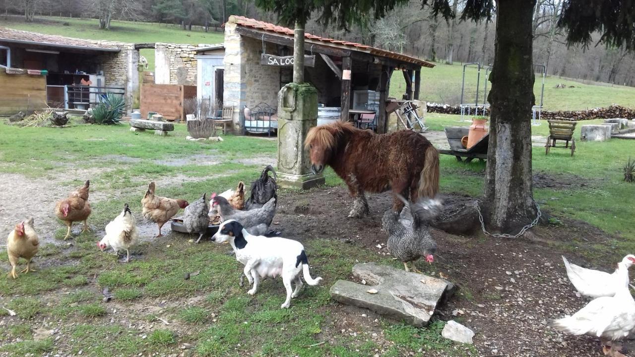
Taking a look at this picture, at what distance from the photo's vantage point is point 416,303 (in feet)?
12.0

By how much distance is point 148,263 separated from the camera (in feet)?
15.4

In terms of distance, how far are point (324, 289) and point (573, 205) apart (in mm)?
5485

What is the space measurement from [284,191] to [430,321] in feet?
15.7

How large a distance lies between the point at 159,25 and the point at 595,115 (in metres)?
52.7

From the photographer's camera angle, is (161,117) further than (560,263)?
Yes

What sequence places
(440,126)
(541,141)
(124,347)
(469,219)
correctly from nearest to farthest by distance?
(124,347), (469,219), (541,141), (440,126)

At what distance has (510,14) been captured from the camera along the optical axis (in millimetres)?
5492

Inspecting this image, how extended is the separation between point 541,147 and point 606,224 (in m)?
9.69

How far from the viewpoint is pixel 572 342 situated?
345cm

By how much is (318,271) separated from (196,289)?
1.23 m

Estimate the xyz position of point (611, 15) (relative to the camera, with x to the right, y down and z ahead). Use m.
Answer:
(4.02, -2.23, 5.89)

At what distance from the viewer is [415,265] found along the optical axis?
478 cm

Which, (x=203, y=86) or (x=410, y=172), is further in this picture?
(x=203, y=86)

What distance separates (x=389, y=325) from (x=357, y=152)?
10.0 ft

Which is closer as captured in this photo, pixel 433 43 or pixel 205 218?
pixel 205 218

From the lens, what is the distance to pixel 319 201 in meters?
7.34

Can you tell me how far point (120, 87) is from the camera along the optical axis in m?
26.6

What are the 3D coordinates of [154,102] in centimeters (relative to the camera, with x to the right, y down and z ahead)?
(-812, -378, 2141)

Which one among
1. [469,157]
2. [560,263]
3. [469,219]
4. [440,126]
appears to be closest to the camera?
[560,263]

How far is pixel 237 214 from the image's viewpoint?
5.12 metres

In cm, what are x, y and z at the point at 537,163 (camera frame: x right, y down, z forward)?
(597, -40, 1170)

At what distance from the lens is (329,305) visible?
3838 mm
